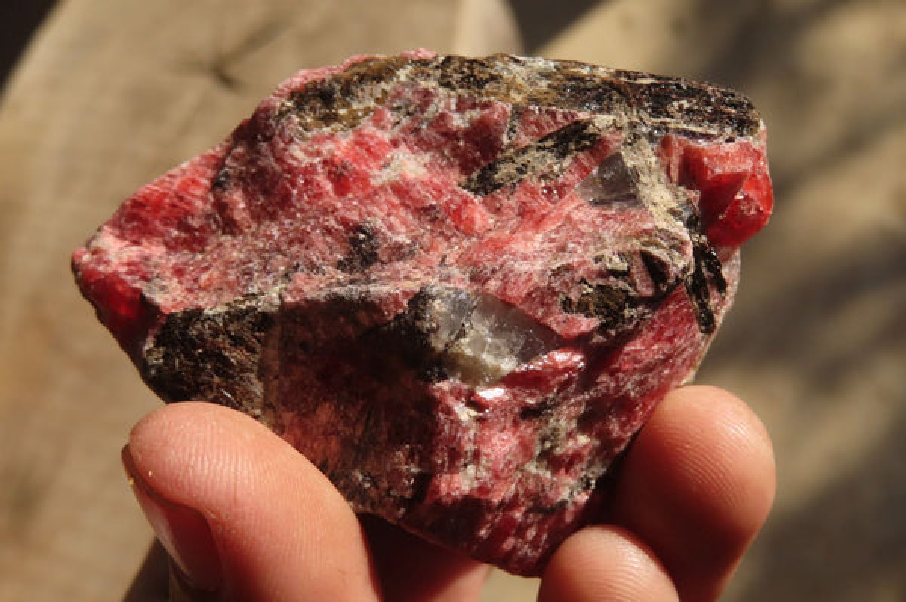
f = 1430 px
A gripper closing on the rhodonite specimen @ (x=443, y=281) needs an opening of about 6.8 centimetres.
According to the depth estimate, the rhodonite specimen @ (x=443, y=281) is 13.7 centimetres from the camera.
